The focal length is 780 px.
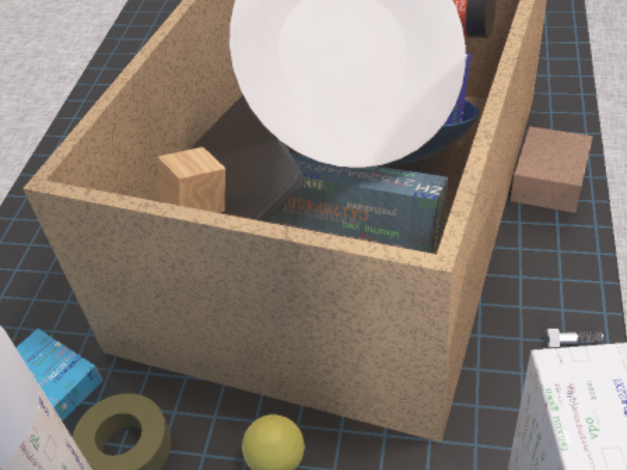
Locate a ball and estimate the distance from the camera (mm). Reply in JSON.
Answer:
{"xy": [273, 446], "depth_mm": 478}

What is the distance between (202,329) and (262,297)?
0.07 metres

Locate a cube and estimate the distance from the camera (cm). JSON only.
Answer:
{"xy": [192, 181], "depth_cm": 48.4}

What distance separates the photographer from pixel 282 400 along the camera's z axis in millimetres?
544

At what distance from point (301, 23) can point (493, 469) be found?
0.33m

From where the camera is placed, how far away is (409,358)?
1.494 feet

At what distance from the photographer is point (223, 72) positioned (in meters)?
0.67

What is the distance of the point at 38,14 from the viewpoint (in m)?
2.68

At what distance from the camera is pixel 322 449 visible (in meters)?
0.52

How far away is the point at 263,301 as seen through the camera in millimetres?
464

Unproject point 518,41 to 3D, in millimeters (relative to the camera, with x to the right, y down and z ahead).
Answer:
(137, -129, 525)

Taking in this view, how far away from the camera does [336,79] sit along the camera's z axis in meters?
0.55

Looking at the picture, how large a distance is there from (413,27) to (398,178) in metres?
0.11

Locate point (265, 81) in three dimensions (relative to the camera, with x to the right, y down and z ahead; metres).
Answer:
(-0.033, -0.103, 0.526)

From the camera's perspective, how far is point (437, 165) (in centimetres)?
69.6
